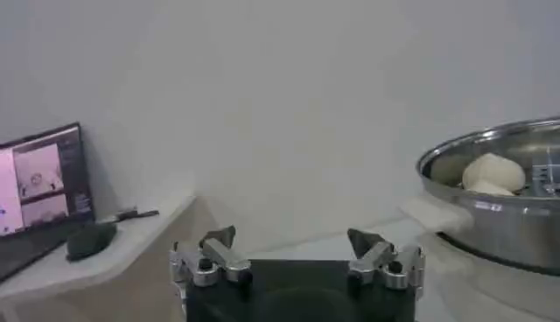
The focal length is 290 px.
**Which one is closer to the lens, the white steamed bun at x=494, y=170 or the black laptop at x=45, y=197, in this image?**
white steamed bun

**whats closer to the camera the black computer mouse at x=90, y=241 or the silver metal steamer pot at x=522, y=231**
silver metal steamer pot

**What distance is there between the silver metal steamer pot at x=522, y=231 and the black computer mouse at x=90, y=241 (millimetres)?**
589

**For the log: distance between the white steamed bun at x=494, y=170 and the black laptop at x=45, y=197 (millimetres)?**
950

